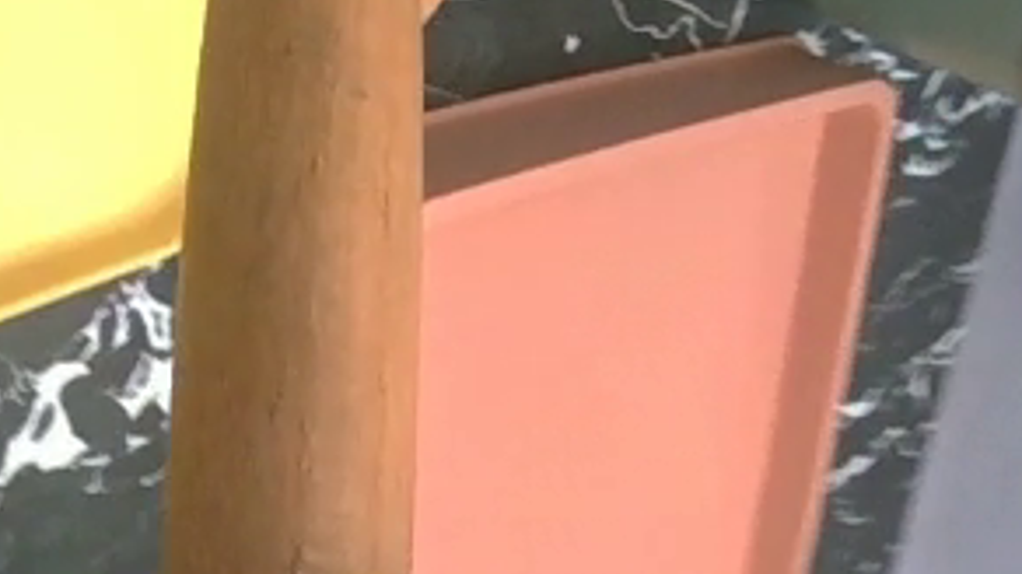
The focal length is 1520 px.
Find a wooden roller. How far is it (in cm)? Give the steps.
Position in the image: (288, 467)
Edge pixels: (175, 374), (413, 384)
Apparent span = √((413 − 175)² + (384 − 374)²) = 238 px
True span ≈ 2.2 cm
Depth = focal length × true span ÷ apparent span = 1520 × 2.2 ÷ 238 = 14.1 cm
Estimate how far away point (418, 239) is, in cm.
14.9
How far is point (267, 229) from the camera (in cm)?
14.1
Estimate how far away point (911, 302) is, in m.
0.64
